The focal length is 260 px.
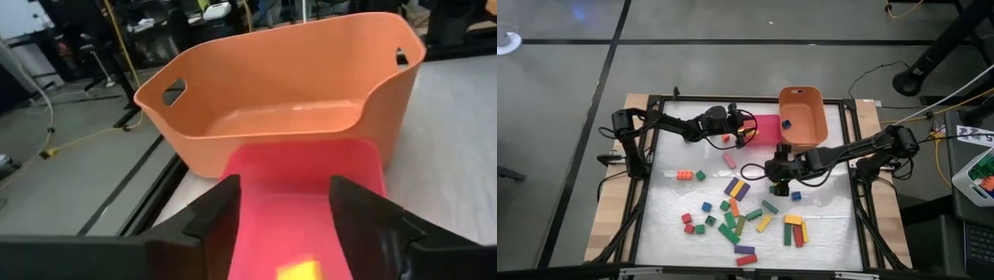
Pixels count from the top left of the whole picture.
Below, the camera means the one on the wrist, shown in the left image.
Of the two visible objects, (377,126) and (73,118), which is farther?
(73,118)

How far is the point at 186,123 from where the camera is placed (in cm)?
34.8

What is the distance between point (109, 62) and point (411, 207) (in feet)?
8.808

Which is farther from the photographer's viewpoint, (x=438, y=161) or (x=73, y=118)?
(x=73, y=118)

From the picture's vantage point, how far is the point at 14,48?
367.2 cm

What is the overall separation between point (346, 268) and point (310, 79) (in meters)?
0.252

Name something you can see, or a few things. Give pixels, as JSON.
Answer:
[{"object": "yellow block", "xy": [298, 273]}]

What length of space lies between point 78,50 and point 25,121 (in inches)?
76.29

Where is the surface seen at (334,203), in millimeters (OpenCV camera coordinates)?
(32, 24, 96)

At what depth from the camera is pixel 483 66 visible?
1.204 ft

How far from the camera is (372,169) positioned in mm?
204

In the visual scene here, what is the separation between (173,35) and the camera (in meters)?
1.586

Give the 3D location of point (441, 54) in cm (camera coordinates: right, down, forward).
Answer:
(30.4, -13.5, 40.1)

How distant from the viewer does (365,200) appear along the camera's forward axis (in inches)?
3.08

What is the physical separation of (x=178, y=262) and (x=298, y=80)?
13.92 inches

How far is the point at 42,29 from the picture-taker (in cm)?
351.0

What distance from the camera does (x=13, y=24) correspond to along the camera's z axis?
3.457 meters

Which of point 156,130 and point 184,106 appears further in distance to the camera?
point 156,130
